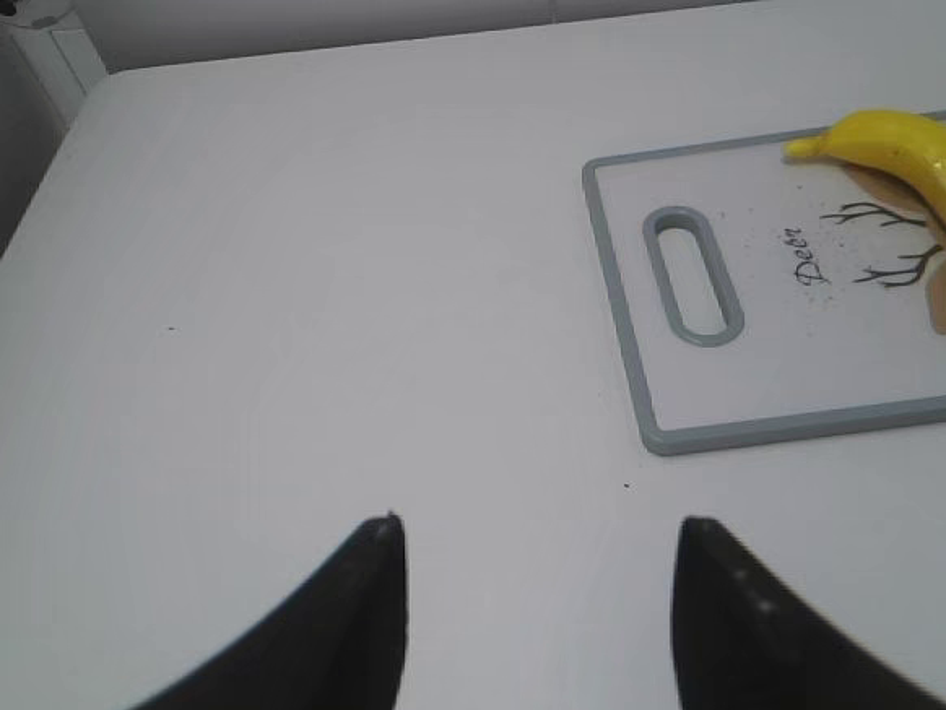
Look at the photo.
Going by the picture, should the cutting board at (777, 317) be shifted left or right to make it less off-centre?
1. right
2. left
2
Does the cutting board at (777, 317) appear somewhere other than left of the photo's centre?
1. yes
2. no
1
